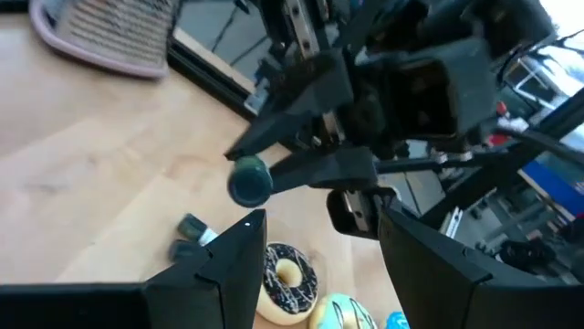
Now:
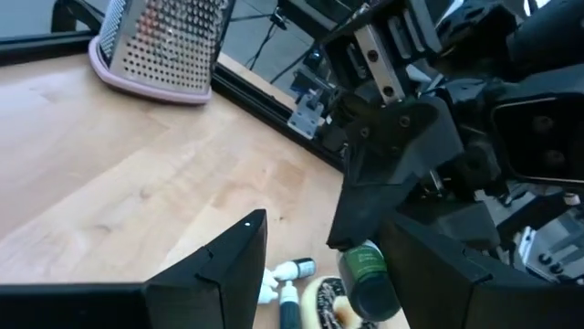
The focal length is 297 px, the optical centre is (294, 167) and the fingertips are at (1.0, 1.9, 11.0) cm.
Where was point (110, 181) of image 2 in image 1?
[56, 144]
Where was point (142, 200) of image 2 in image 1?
[91, 165]
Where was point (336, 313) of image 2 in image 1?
[277, 273]
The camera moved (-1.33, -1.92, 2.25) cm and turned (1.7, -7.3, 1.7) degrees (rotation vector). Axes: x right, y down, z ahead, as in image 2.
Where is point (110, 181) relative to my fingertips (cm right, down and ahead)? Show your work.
Match in image 1: (56, 144)
Lens distortion: small
With the camera's turn undone = (56, 144) rotated by (-1.7, 7.3, -1.7) degrees = (113, 160)
Disparity in y = 160 − 181 = -21 px
Pixels from centre = 160 − 167 = -7 px
Depth = (focal length × move down − pixels from centre × move ahead) / disparity = (297 × (-1.92) − (-7) × 2.25) / (-21) = (-570.24 − (-15.75)) / (-21) = -554.49 / (-21) = 26.4 cm
Right of the camera ≈ -16.5 cm
Down from the camera ≈ 1.2 cm
From the fingertips = (right, down, depth) − fingertips = (-16.5, 1.2, 26.4) − (1.0, 1.9, 11.0) = (-17.5, -0.7, 15.4) cm
Would closing now pinch that exact spot? no
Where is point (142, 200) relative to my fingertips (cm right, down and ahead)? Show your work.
Match in image 1: (91, 165)
Lens distortion: small
With the camera's turn undone = (91, 165) rotated by (-1.7, 7.3, -1.7) degrees = (142, 179)
Disparity in y = 179 − 200 = -21 px
Pixels from centre = 179 − 167 = 12 px
Depth = (focal length × move down − pixels from centre × move ahead) / disparity = (297 × (-1.92) − 12 × 2.25) / (-21) = (-570.24 − 27) / (-21) = -597.24 / (-21) = 28.4 cm
Right of the camera = (x − centre x) × depth / focal length = (142 − 294) × 28.4 / 297 = -14.5 cm
Down from the camera = (y − centre y) × depth / focal length = (200 − 167) × 28.4 / 297 = 3.2 cm
From the fingertips = (right, down, depth) − fingertips = (-14.5, 3.2, 28.4) − (1.0, 1.9, 11.0) = (-15.5, 1.3, 17.4) cm
Would closing now pinch that exact spot? no
